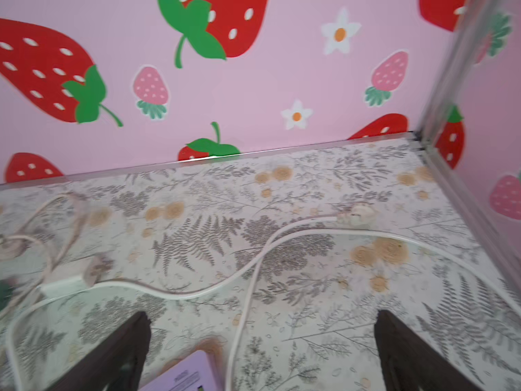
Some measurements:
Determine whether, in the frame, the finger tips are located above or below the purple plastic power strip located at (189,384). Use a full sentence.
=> In the frame, the finger tips are above the purple plastic power strip located at (189,384).
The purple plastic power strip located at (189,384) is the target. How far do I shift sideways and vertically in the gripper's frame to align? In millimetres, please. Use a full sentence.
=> Aligning the claw with the purple plastic power strip located at (189,384) in the gripper's frame takes 75 millimetres to the left and 191 millimetres down.
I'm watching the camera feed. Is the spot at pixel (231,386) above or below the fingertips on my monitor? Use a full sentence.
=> The spot at pixel (231,386) appears below the fingertips in the image.
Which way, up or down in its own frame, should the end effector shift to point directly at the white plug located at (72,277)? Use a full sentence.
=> In the gripper's own frame, pointing straight at the white plug located at (72,277) requires the gripper to move down.
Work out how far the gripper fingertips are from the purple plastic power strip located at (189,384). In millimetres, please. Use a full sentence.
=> From the fingertips, the distance to the purple plastic power strip located at (189,384) comes to 218 millimetres.
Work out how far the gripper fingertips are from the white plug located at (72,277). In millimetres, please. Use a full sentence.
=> From the fingertips, the distance to the white plug located at (72,277) comes to 364 millimetres.
